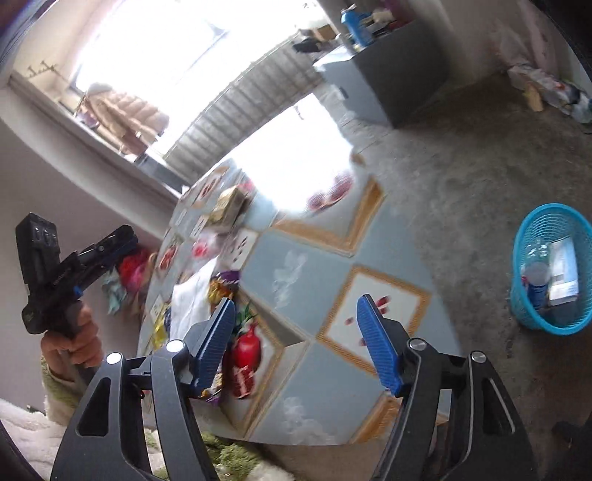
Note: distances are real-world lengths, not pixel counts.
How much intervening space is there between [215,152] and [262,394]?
263.6 cm

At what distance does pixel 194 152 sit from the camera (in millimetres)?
2287

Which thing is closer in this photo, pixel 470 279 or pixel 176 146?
pixel 470 279

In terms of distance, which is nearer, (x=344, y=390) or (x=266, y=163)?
(x=344, y=390)

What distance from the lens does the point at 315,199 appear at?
0.224 metres

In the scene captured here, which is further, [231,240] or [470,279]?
[470,279]

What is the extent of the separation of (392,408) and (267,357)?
106mm

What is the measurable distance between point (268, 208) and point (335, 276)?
14.2 centimetres

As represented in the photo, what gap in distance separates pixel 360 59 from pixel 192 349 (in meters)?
1.014

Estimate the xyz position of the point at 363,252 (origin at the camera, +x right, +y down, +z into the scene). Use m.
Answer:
(0.050, 0.006, 0.160)

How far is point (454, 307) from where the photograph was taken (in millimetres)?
457

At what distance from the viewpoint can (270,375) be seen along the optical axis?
15.6 cm

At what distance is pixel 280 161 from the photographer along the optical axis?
1.046 feet

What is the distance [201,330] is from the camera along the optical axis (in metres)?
0.087

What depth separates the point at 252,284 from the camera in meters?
0.223

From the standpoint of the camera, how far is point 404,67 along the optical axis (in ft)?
2.313

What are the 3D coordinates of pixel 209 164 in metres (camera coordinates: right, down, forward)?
(-0.991, -0.946, 2.446)

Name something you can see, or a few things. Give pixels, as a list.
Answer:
- blue mesh basket (533,318)
- white carton (564,274)
- clear bottle (537,278)
